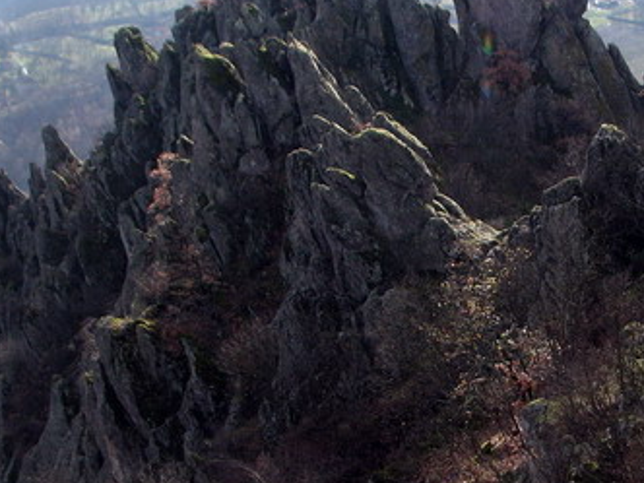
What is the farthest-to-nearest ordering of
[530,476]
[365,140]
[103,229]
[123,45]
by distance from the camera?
[123,45], [103,229], [365,140], [530,476]

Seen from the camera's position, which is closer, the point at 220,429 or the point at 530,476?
the point at 530,476

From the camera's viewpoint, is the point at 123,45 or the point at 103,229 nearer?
the point at 103,229

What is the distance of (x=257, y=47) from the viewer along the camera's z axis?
59.9 m

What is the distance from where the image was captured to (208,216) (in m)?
55.7

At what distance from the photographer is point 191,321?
52.1 metres

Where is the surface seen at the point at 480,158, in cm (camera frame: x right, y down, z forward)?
(998, -527, 6247)

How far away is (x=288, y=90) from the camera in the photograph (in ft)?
192

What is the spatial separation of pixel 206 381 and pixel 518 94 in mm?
28730

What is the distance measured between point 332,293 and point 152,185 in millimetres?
20762

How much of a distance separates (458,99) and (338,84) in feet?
26.6

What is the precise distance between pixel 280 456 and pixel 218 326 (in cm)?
1164

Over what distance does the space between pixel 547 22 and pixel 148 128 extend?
28.0 m

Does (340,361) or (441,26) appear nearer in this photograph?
(340,361)

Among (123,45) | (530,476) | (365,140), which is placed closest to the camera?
(530,476)

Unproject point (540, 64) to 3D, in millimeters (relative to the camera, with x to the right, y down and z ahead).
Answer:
(14254, -11548, 64534)

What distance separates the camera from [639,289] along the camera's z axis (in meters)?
41.2

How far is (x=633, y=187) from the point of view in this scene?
1712 inches

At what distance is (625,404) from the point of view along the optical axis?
99.3 ft

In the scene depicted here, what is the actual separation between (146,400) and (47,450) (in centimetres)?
999

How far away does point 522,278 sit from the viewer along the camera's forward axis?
42.1m

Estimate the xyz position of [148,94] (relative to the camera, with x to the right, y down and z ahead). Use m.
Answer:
(-12.22, -10.51, 75.44)

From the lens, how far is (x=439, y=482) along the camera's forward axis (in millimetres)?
37736
